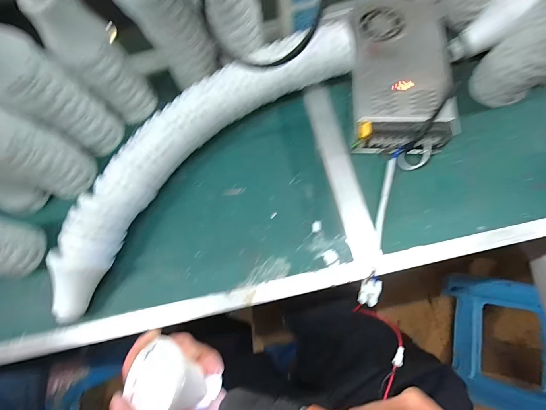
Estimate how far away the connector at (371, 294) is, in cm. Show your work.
Edge pixels: (374, 277), (364, 304)
True size ≈ 3.5 cm
Size in pixels = √((374 − 364)² + (304 − 277)²) = 29 px
Focal length ≈ 280 px
Depth = focal length × true size ÷ size in pixels = 280 × 3.5 ÷ 29 = 33.8 cm
